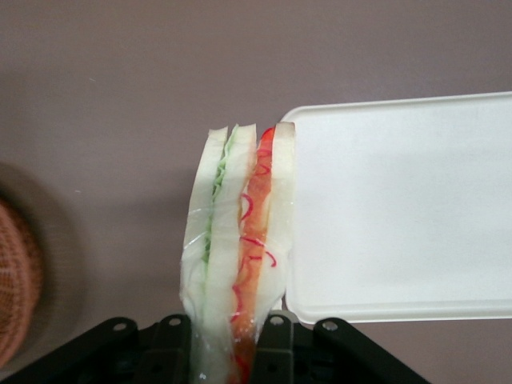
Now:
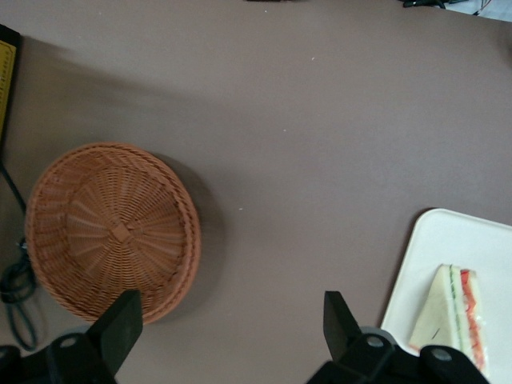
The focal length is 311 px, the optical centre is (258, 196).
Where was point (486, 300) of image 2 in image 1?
[393, 201]
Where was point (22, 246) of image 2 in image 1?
out of view
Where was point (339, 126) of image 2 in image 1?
[151, 53]
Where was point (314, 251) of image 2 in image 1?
[178, 213]
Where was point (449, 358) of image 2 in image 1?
on the gripper
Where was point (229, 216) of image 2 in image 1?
[68, 205]
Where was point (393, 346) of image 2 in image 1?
on the gripper
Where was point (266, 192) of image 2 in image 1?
[98, 162]
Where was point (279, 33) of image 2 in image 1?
out of view
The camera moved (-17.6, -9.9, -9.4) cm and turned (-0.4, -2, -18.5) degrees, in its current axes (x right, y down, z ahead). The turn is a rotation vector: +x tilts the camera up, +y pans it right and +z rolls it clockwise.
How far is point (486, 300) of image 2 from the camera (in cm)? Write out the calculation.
In image 1: (393, 201)
Lens distortion: small
Corrected for the turn = (393, 201) rotated by (0.4, 2, 18.5) degrees = (397, 244)
Shift in x = 397 - 486 = -89 px
Pixels from centre = 397 - 258 = 139 px
Depth = (focal length * move right - pixels from centre * move ahead) / shift = (311 * (-17.6) - 139 * (-9.4)) / (-89) = (-5473.6 - (-1306.6)) / (-89) = -4167 / (-89) = 46.8 cm
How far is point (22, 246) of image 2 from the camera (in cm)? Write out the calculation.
In image 1: out of view, so can't triangulate
Depth by eye ≈ 53.2 cm
